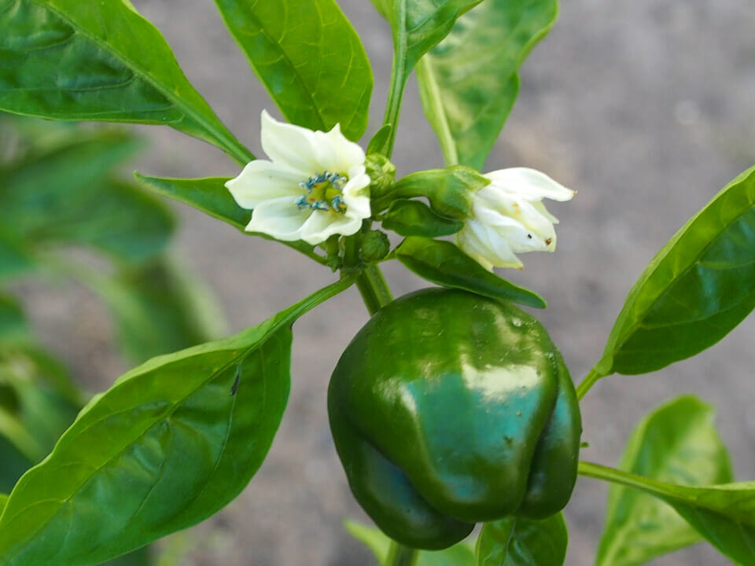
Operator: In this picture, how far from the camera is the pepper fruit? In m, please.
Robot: 0.264
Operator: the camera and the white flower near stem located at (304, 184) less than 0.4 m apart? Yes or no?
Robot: yes
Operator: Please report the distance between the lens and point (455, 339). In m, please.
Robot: 0.272
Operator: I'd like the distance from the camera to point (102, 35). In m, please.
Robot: 0.297
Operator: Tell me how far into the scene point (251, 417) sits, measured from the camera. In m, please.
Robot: 0.294
